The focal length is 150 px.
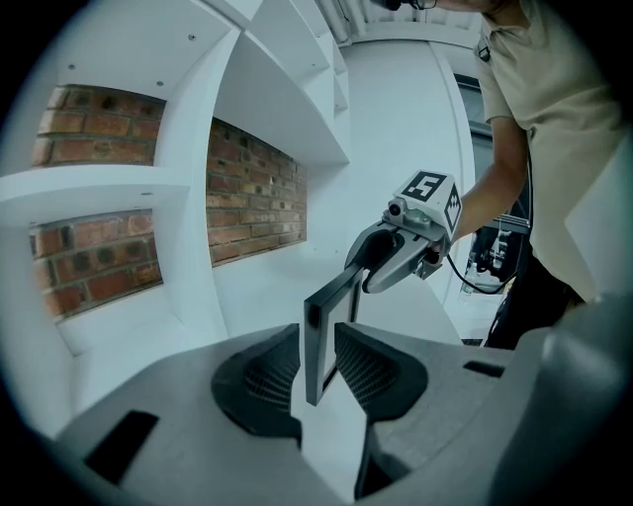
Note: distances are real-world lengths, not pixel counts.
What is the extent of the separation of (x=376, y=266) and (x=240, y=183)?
1.813 ft

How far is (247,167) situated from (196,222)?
20.40 inches

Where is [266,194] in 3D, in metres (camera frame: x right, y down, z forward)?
(-0.235, -0.261, 0.632)

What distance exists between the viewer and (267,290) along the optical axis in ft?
1.41

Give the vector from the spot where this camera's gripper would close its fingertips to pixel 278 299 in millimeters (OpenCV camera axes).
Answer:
(-116, 77, 274)

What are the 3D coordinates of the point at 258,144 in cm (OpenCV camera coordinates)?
(-25.4, -45.4, 53.0)

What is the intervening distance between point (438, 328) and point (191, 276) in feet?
1.44

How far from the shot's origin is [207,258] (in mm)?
134

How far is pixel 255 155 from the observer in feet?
1.74

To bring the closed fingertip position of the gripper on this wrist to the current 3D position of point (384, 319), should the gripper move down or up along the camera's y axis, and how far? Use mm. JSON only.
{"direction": "down", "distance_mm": 98}

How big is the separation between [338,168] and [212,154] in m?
0.59

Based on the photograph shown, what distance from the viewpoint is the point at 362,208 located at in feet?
2.42

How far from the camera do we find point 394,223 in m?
0.21

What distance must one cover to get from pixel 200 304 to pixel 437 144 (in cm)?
105.1

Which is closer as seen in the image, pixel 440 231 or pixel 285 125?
pixel 440 231

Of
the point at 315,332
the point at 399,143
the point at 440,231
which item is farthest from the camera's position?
the point at 399,143

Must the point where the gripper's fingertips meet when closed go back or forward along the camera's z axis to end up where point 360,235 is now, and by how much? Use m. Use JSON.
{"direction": "forward", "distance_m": 0.130}

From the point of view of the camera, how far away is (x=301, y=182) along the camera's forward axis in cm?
89.2

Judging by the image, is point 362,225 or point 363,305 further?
point 362,225

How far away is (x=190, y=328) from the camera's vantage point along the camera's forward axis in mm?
135

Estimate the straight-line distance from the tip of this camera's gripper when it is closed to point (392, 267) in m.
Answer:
0.10

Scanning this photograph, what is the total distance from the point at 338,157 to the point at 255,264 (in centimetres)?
60.1

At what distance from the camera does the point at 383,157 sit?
0.65 meters

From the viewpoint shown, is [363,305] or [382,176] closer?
[363,305]

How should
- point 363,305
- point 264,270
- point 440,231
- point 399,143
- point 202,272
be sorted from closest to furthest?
point 202,272
point 440,231
point 363,305
point 264,270
point 399,143

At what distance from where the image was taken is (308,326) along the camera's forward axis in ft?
0.33

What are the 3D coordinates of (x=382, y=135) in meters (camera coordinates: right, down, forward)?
(0.329, -0.602, 0.627)
